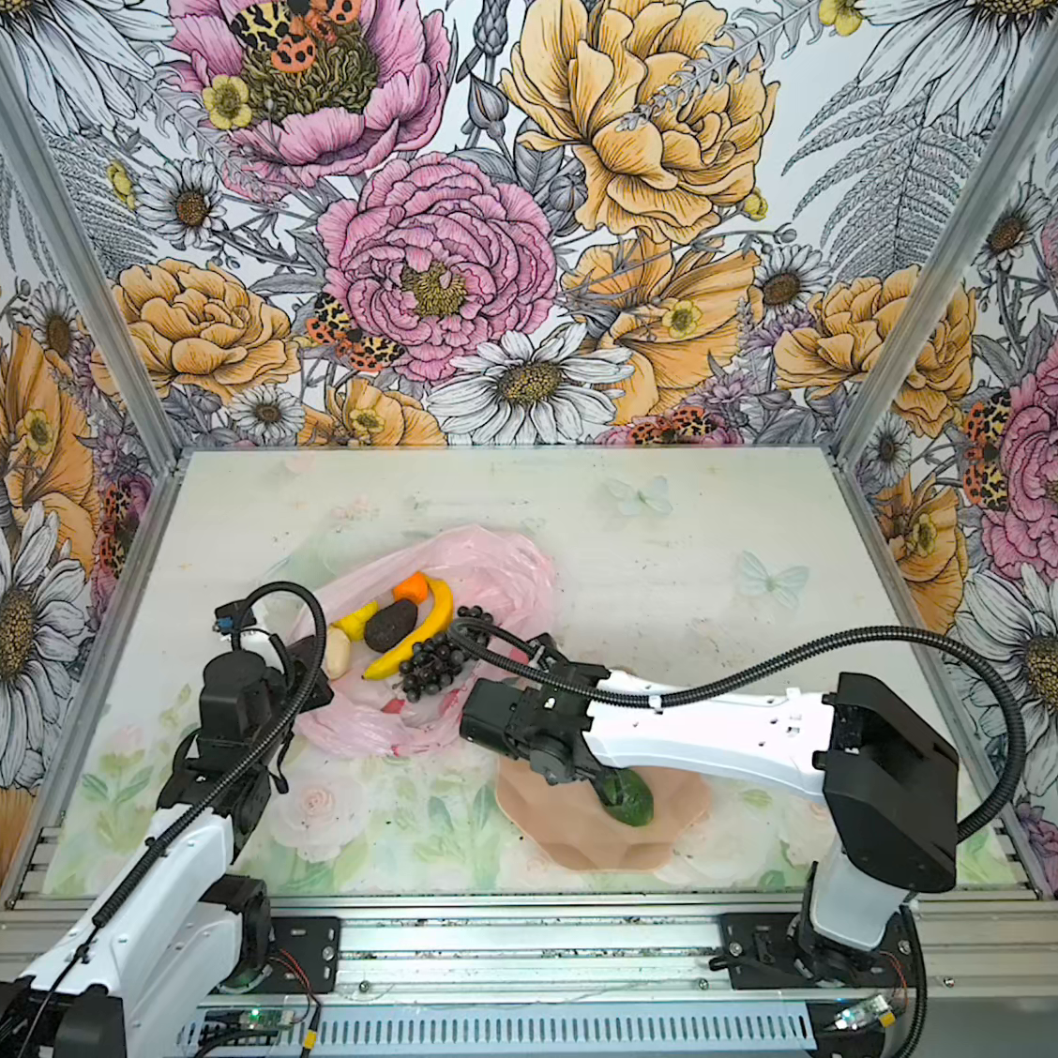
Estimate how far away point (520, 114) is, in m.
0.86
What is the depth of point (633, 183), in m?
0.93
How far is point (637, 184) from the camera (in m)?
0.93
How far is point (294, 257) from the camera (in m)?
1.00
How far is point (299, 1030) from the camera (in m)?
0.72
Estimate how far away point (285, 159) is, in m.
0.90
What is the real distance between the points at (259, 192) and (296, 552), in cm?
51.1
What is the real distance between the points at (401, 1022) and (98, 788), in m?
0.45
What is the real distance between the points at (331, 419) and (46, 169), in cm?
52.0
